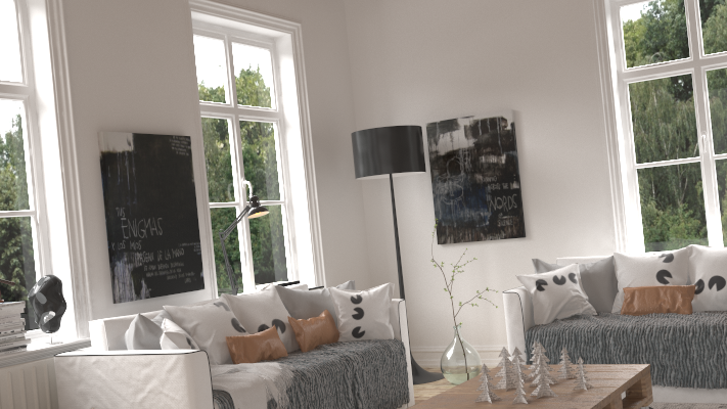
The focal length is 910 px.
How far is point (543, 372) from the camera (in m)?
3.811
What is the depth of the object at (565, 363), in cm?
420.4
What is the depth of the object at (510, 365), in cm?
409.6
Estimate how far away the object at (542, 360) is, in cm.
410.1
